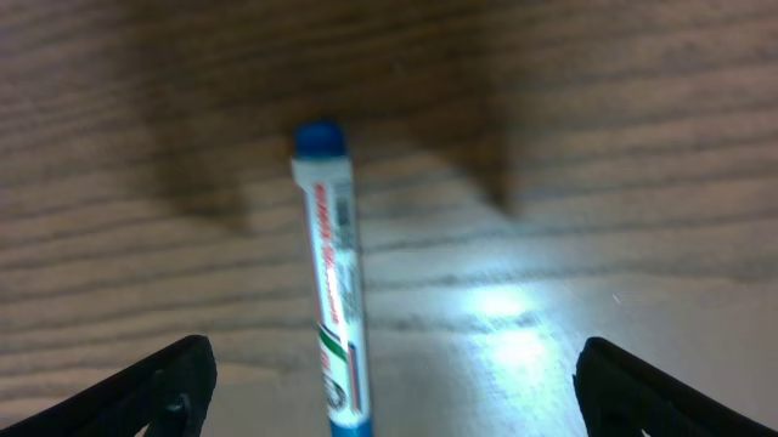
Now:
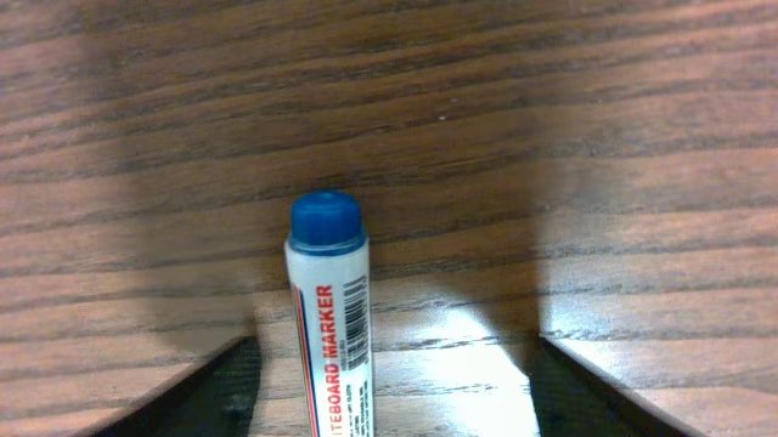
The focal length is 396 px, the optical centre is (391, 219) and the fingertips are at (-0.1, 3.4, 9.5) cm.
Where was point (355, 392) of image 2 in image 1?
[346, 270]
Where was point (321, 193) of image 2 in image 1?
[317, 124]
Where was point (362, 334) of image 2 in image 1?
[349, 224]
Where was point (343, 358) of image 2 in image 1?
[336, 242]
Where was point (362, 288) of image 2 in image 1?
[348, 190]
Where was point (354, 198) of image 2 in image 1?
[339, 126]
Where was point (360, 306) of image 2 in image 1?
[346, 204]
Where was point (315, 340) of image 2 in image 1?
[315, 227]
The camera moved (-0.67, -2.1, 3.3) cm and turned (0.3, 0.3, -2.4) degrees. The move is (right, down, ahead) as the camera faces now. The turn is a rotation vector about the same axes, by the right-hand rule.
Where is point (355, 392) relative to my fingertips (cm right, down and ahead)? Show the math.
Match in image 1: (346, 270)
Lens distortion: small
Without the rotation = (346, 270) rotated by (-0.3, -0.3, 2.4) degrees = (342, 270)
Disparity in y = 270 - 392 = -122 px
Pixels from centre = 270 - 219 = 51 px
Depth = (focal length × move down - pixels from centre × move ahead) / disparity = (396 × (-2.1) - 51 × 3.3) / (-122) = (-831.6 - 168.3) / (-122) = -999.9 / (-122) = 8.2 cm
Right of the camera = (x - centre x) × depth / focal length = (355 - 391) × 8.2 / 396 = -0.7 cm
Down from the camera = (y - centre y) × depth / focal length = (392 - 219) × 8.2 / 396 = 3.6 cm
Offset = (right, down, depth) - fingertips = (-0.7, 3.6, 8.2) - (-0.1, 3.4, 9.5) = (-0.6, 0.2, -1.3) cm
Between the fingers? yes
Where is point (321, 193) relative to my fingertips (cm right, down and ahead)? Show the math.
Match in image 1: (317, 124)
Lens distortion: small
Without the rotation = (317, 124) rotated by (-0.3, -0.3, 2.4) degrees = (319, 123)
Disparity in y = 123 - 193 = -70 px
Pixels from centre = 123 - 219 = -96 px
Depth = (focal length × move down - pixels from centre × move ahead) / disparity = (396 × (-2.1) - (-96) × 3.3) / (-70) = (-831.6 - (-316.8)) / (-70) = -514.8 / (-70) = 7.4 cm
Right of the camera = (x - centre x) × depth / focal length = (321 - 391) × 7.4 / 396 = -1.3 cm
Down from the camera = (y - centre y) × depth / focal length = (193 - 219) × 7.4 / 396 = -0.5 cm
Offset = (right, down, depth) - fingertips = (-1.3, -0.5, 7.4) - (-0.1, 3.4, 9.5) = (-1.2, -3.9, -2.1) cm
Between the fingers? no
